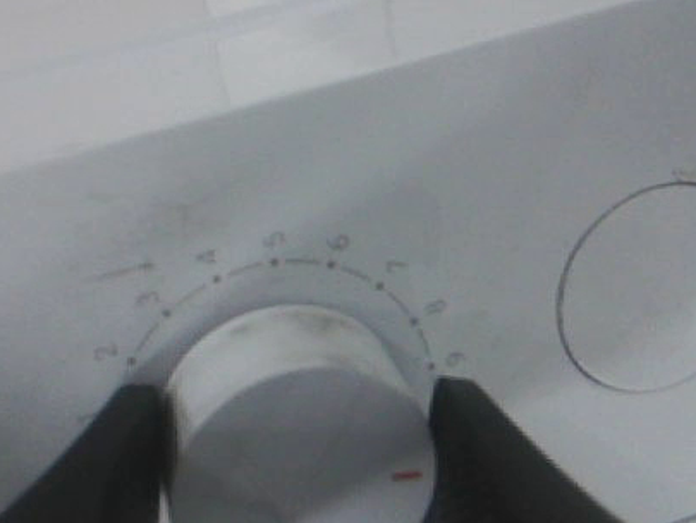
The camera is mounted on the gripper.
Estimate the distance from the camera to the round button @ [659, 288].
a. 0.05 m b. 0.08 m c. 0.24 m d. 0.14 m
d
Estimate the distance from the camera to the dial @ [289, 451].
a. 0.29 m b. 0.11 m c. 0.47 m d. 0.18 m
b
Estimate the distance from the camera to the surface at [282, 444].
a. 0.06 m b. 0.11 m
b
Estimate the distance from the camera to the surface at [21, 381].
a. 0.08 m b. 0.05 m c. 0.12 m
c
Estimate the distance from the camera to the surface at [263, 148].
a. 0.05 m b. 0.53 m c. 0.25 m d. 0.11 m
d
Estimate the distance from the camera to the surface at [90, 468].
a. 0.09 m b. 0.16 m
a
need distance the surface at [90, 468] to the surface at [85, 522]
Answer in m. Round it.
0.01 m.
quick q: the surface at [617, 264] farther from cam than the surface at [85, 522]?
a. Yes b. No
a
